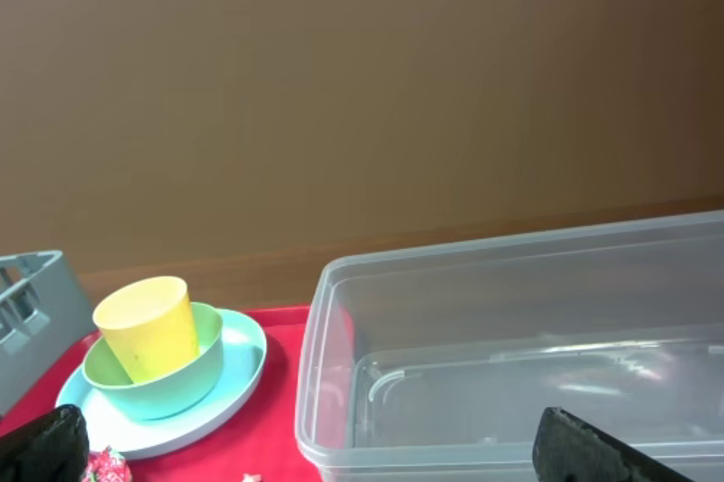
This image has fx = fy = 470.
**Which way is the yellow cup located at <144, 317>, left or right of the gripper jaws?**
left

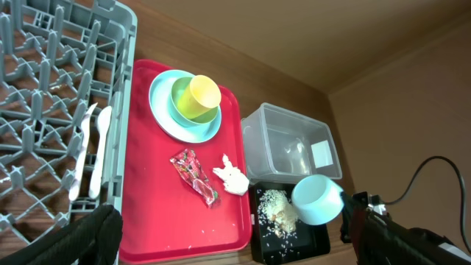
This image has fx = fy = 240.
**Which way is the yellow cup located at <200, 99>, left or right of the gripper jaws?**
left

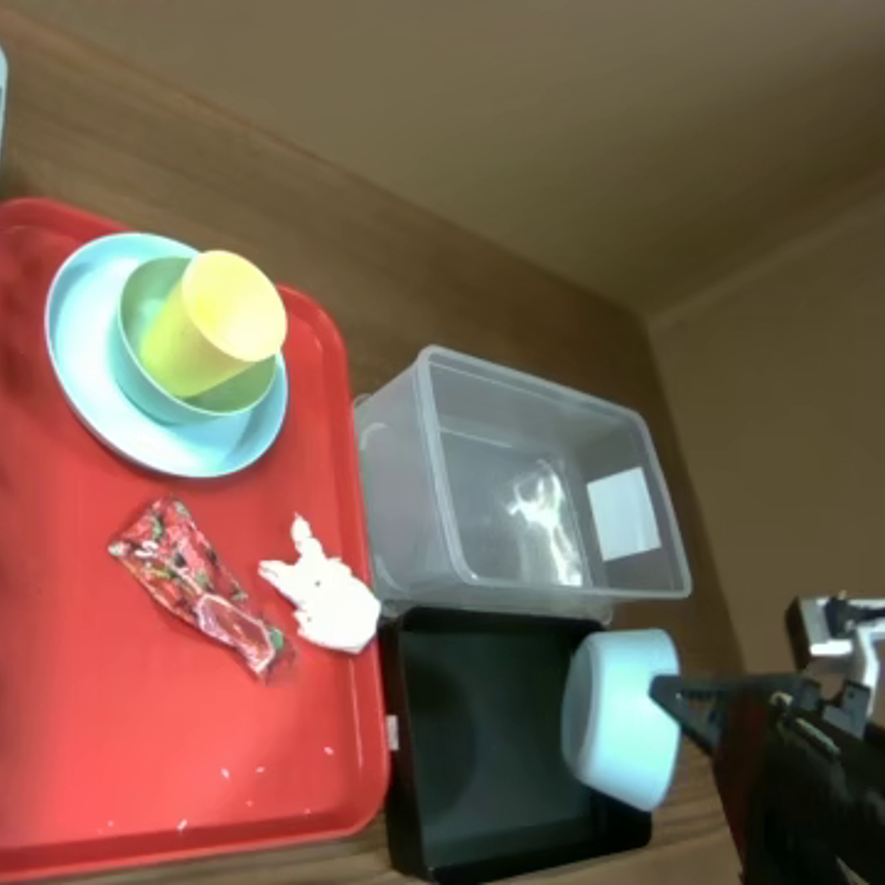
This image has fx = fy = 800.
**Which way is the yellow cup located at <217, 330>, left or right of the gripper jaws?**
left

